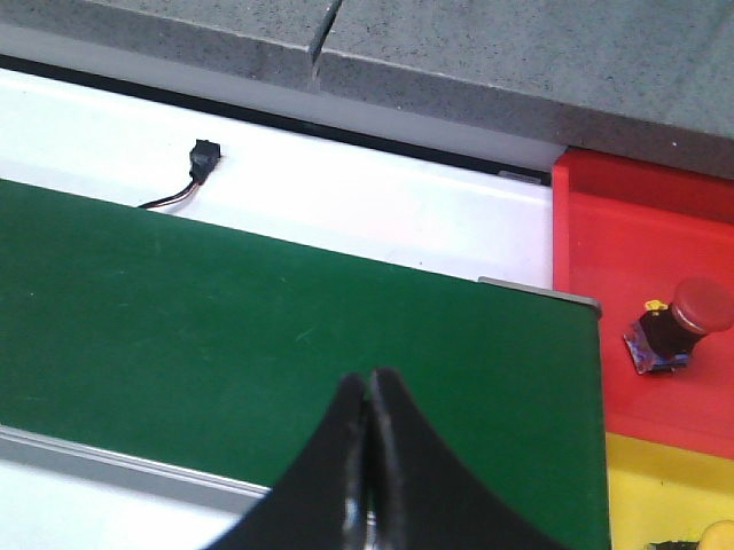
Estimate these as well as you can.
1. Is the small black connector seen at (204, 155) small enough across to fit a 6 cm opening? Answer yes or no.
yes
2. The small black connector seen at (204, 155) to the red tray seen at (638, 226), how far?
37.7 cm
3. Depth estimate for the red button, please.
35.1 cm
